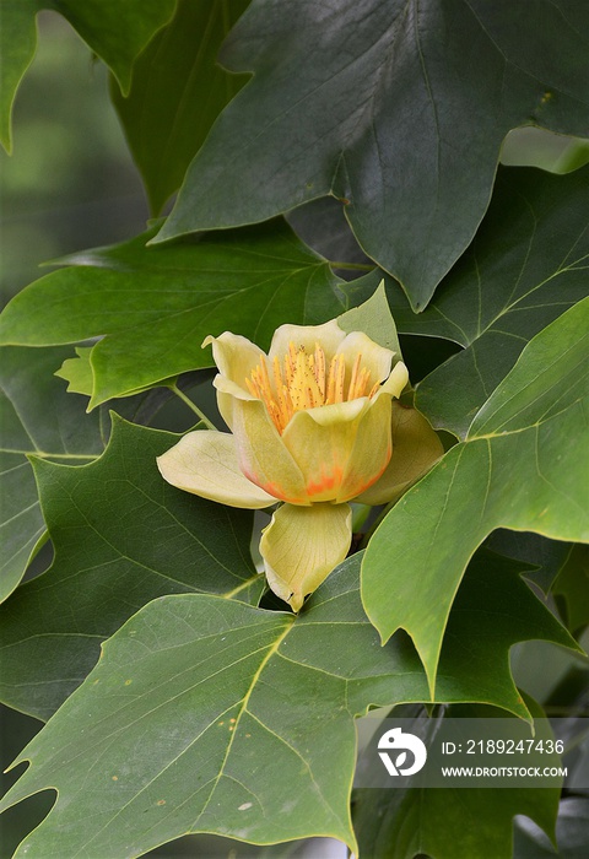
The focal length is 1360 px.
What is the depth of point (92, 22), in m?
0.40
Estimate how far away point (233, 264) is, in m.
0.42
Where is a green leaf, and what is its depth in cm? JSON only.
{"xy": [447, 814], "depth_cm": 42.7}
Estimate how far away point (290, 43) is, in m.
0.41
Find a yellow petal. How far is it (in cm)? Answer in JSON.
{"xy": [211, 470], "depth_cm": 35.0}
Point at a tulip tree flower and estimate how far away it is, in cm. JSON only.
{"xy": [304, 443], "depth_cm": 32.1}
